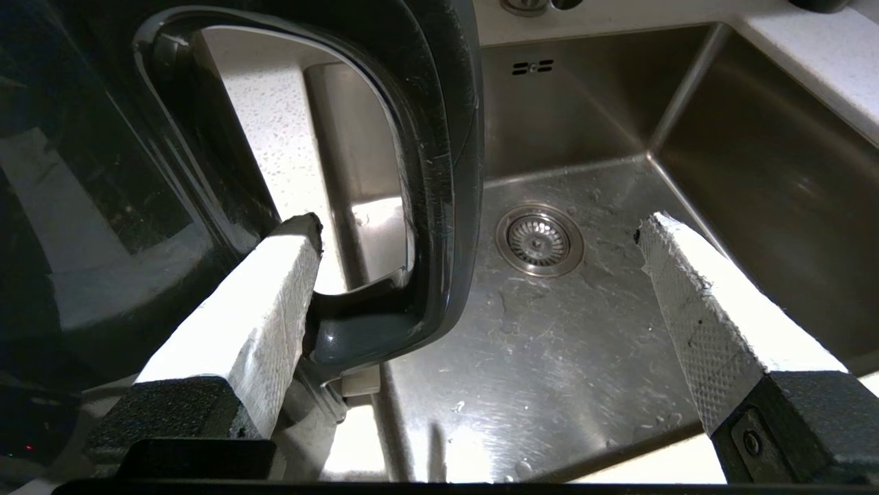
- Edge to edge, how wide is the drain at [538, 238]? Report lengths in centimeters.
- Approximately 11.8 cm.
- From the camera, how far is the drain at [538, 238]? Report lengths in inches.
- Roughly 23.6 in from the viewpoint.
